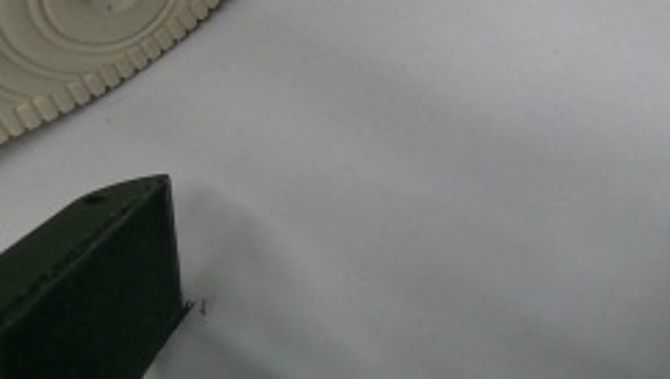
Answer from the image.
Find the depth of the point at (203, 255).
10.6 centimeters

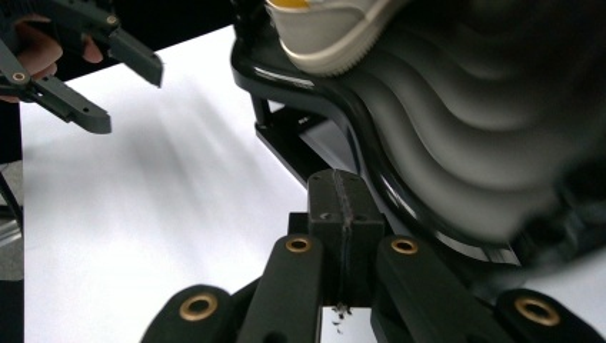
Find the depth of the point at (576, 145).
13.3 centimeters

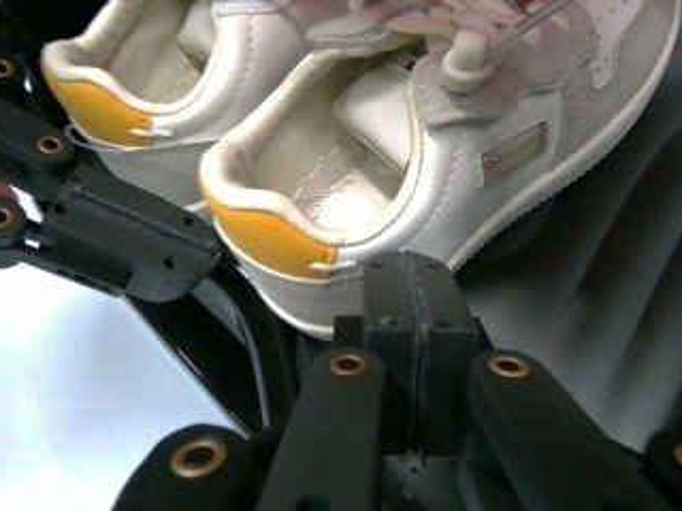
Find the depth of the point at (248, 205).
11.0 centimeters

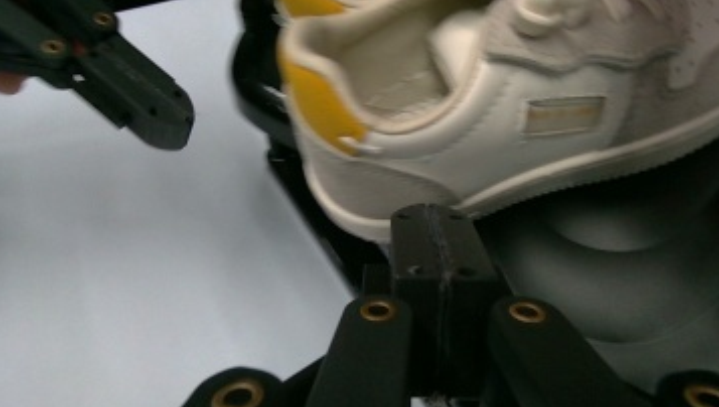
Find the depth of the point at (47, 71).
15.6 centimeters

